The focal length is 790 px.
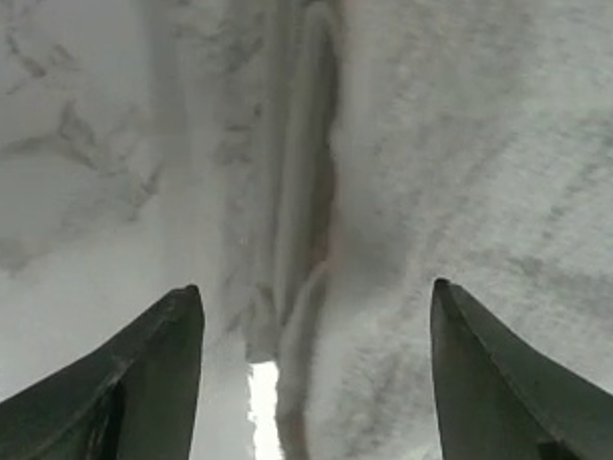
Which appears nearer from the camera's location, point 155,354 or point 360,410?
point 155,354

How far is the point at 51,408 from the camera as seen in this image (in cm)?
9.0

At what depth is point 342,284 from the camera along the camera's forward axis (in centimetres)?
15.1

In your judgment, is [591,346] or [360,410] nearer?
[360,410]

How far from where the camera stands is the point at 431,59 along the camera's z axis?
0.435 feet

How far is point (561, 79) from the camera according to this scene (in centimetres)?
14.7

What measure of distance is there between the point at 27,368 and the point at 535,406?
12.2cm

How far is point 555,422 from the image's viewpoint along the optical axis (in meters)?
0.085

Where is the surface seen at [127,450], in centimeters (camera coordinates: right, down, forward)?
(-2.1, 2.6, 9.5)

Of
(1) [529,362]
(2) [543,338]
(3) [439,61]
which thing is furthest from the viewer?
(2) [543,338]

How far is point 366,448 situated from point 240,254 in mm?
52

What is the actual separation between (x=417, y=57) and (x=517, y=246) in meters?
0.059

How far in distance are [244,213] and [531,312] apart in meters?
0.073

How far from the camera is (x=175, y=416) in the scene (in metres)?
0.125

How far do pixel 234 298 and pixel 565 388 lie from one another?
0.101 m

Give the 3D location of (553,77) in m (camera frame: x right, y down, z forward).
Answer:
(0.046, -0.029, 0.146)

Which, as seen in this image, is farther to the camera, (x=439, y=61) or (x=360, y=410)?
(x=360, y=410)

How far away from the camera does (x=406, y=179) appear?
0.145 meters

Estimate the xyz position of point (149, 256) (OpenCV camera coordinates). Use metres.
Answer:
(-0.033, 0.005, 0.169)

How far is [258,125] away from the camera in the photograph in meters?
0.160

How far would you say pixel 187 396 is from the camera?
135 mm

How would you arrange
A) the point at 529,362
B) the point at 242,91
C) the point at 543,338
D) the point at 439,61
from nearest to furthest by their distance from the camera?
the point at 529,362 < the point at 439,61 < the point at 242,91 < the point at 543,338

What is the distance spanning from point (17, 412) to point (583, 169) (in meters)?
0.123
